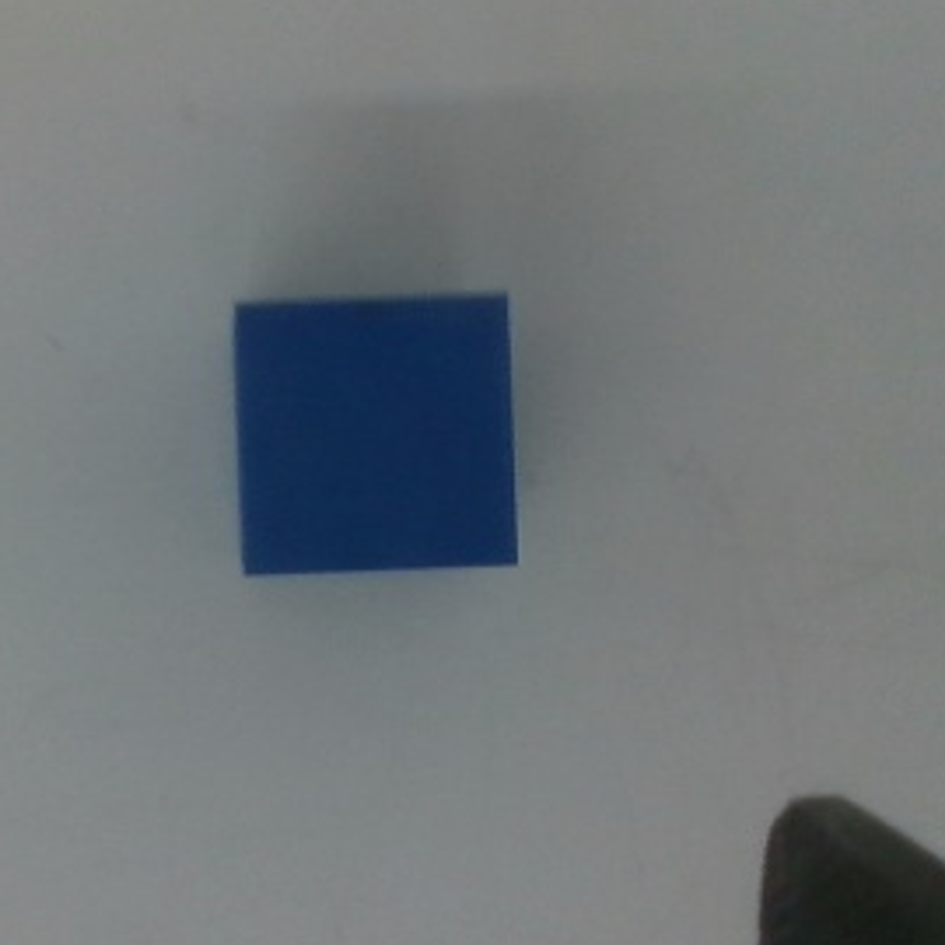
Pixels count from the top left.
the blue cube seen at (369, 376) breadth (millimeters) = 48
